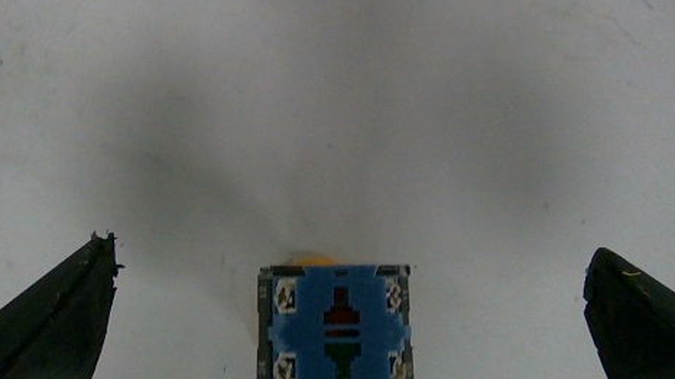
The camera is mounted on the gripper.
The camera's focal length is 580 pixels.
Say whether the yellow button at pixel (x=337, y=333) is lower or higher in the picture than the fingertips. lower
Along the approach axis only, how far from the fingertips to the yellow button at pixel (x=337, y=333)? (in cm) 0.8 centimeters
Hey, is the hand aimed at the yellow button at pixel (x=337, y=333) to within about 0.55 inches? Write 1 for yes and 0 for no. 0
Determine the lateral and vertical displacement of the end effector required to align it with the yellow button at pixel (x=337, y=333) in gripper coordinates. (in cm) right: 0.1 centimeters, then down: 3.4 centimeters
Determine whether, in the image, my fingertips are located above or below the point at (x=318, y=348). above
